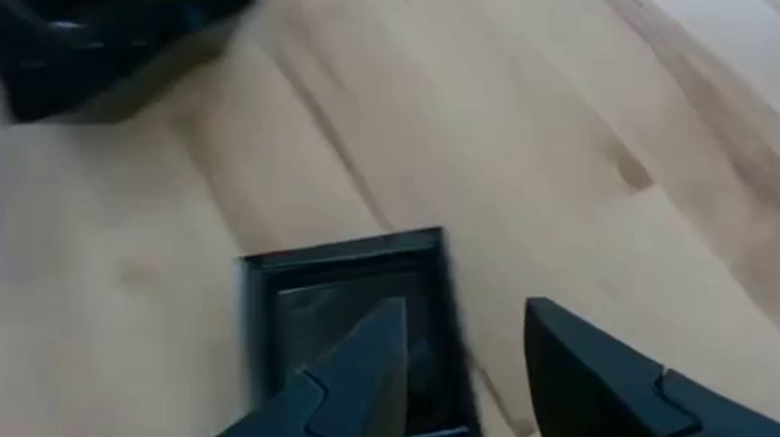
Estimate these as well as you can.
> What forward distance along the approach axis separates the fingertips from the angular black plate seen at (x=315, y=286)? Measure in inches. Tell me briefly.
Estimated 2.5 in.
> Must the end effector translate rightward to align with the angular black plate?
No.
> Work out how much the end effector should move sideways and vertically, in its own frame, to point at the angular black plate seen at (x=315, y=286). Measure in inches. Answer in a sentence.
Shift 1.7 in left and 0.9 in down.
